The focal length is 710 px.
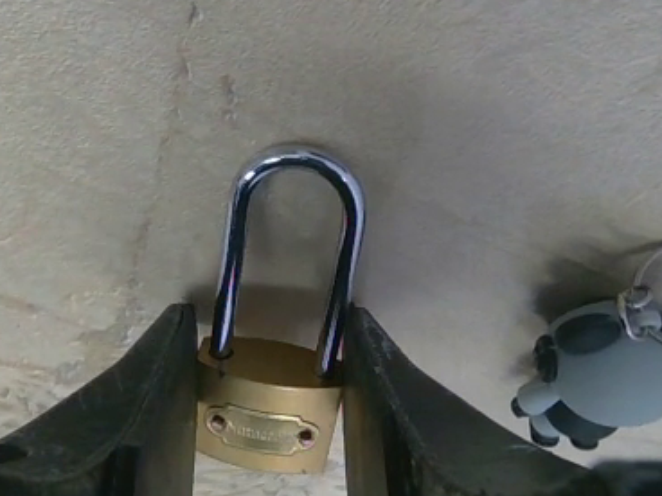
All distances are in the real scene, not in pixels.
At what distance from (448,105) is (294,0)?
3.0cm

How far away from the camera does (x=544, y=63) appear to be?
0.108 m

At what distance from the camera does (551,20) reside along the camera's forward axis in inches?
4.04

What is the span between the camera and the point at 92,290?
14.5 cm

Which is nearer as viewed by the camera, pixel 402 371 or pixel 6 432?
pixel 402 371

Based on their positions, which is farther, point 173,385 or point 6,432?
point 6,432

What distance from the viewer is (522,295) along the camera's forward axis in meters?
0.149

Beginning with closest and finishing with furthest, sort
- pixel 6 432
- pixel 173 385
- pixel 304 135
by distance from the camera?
pixel 173 385 → pixel 304 135 → pixel 6 432

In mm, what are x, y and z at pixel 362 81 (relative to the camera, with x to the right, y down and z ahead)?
(5, -26, 109)

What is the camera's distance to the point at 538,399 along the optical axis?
15.8 centimetres

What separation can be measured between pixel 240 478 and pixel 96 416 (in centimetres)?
13.7

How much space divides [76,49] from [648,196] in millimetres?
100

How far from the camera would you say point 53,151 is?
118 mm

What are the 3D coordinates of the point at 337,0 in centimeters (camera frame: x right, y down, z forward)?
(0.1, -3.5, 9.9)

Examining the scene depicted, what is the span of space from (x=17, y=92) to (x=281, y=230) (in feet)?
0.171

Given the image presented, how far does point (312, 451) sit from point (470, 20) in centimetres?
8.5

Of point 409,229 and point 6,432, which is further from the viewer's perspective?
point 6,432

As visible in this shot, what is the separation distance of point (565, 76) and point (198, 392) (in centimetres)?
7.3

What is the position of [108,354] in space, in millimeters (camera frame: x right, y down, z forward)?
(-52, 25, 163)

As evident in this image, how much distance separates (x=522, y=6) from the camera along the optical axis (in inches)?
3.97

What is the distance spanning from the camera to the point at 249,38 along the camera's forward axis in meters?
0.103

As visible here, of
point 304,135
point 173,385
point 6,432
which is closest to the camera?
point 173,385

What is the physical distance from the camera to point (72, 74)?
0.107 metres
